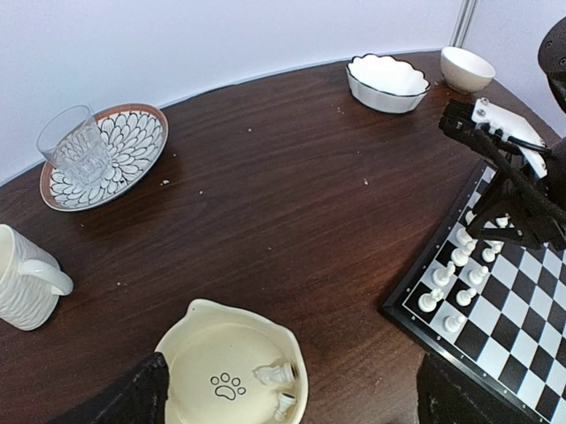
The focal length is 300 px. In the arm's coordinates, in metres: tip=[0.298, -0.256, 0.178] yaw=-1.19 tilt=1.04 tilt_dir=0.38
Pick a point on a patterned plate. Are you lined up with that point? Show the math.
Patterned plate: pixel (134, 130)
Going straight down, the gripper lands at: (291, 391)
Offset right in the image ≈ -0.242 m
Offset up in the image ≈ 0.327 m
Image right, in the arm's axes = (cos(yaw), sin(yaw)) = (cos(-1.19), sin(-1.19)) = (0.372, -0.928)
Image up, in the arm's axes = (-sin(yaw), cos(yaw)) = (0.928, 0.372)
Move = offset right * image right + offset up * image up = -0.242 * (0.372, -0.928) + 0.327 * (0.928, 0.372) = (0.213, 0.346) m
Goal = tip + move = (0.298, -0.256) + (0.213, 0.346) = (0.511, 0.090) m
Distance to move = sqrt(0.213^2 + 0.346^2) = 0.406 m
Lined up (within 0.02 m)? 0.406 >= 0.02, so no
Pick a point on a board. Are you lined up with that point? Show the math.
Board: pixel (509, 344)
Going straight down, the gripper lands at: (291, 391)
Offset right in the image ≈ 0.219 m
Offset up in the image ≈ 0.020 m
Image right, in the arm's axes = (cos(yaw), sin(yaw)) = (cos(-1.19), sin(-1.19)) = (0.372, -0.928)
Image up, in the arm's axes = (-sin(yaw), cos(yaw)) = (0.928, 0.372)
Move = offset right * image right + offset up * image up = 0.219 * (0.372, -0.928) + 0.020 * (0.928, 0.372) = (0.100, -0.196) m
Goal = tip + move = (0.298, -0.256) + (0.100, -0.196) = (0.398, -0.452) m
Distance to move = sqrt(0.100^2 + (-0.196)^2) = 0.220 m
Lined up (within 0.02 m)? 0.220 >= 0.02, so no
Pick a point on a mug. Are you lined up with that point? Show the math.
Mug: pixel (42, 286)
Going straight down, the gripper lands at: (291, 391)
Offset right in the image ≈ -0.265 m
Offset up in the image ≈ 0.064 m
Image right, in the arm's axes = (cos(yaw), sin(yaw)) = (cos(-1.19), sin(-1.19)) = (0.372, -0.928)
Image up, in the arm's axes = (-sin(yaw), cos(yaw)) = (0.928, 0.372)
Move = offset right * image right + offset up * image up = -0.265 * (0.372, -0.928) + 0.064 * (0.928, 0.372) = (-0.039, 0.270) m
Goal = tip + move = (0.298, -0.256) + (-0.039, 0.270) = (0.259, 0.014) m
Distance to move = sqrt((-0.039)^2 + 0.270^2) = 0.273 m
Lined up (within 0.02 m)? 0.273 >= 0.02, so no
